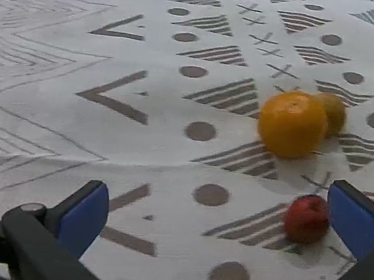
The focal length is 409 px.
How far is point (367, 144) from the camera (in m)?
0.251
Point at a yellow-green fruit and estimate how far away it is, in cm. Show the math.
Position in the image: (333, 111)
Opposite edges: (328, 92), (339, 133)
Span in pixels = √((339 − 328)² + (133 − 92)²) = 42 px
Actual span ≈ 2.7 cm
Depth = focal length × actual span / span in pixels = 409 × 2.7 / 42 = 26.3 cm
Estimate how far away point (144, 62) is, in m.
0.276
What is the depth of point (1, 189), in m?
0.182
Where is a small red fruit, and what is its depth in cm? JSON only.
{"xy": [307, 218], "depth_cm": 18.6}
